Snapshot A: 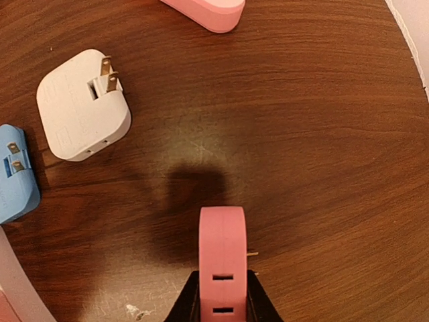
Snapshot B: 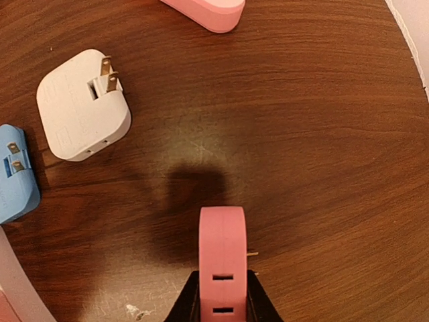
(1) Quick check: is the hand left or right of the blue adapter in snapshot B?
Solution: right
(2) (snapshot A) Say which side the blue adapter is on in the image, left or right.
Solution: left
